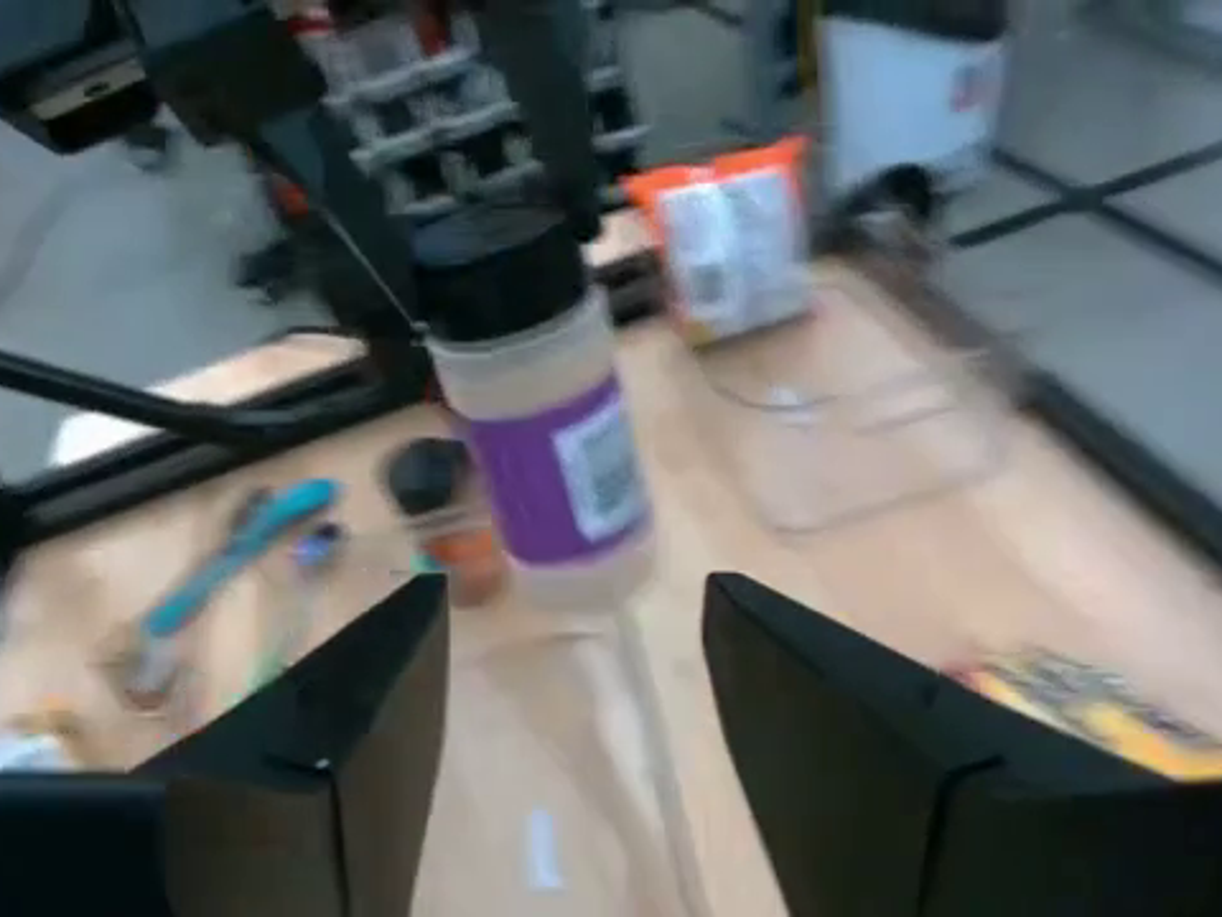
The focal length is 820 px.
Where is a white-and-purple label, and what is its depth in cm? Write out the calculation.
Position in the image: (556, 457)
Opposite edges: (493, 499), (634, 455)
Apparent size = sqrt((634 - 493)^2 + (499 - 455)^2) = 148 px
Real size ≈ 4.0 cm
Depth = focal length * real size / apparent size = 820 * 4.0 / 148 = 22.2 cm
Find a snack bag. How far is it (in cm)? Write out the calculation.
Position in the image: (721, 207)
Opposite edges: (714, 161), (753, 327)
Apparent size = sqrt((753 - 714)^2 + (327 - 161)^2) = 171 px
Real size ≈ 11.9 cm
Depth = focal length * real size / apparent size = 820 * 11.9 / 171 = 57.1 cm
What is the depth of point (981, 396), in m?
0.50
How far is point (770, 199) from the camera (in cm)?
55.0
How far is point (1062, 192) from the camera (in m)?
1.98
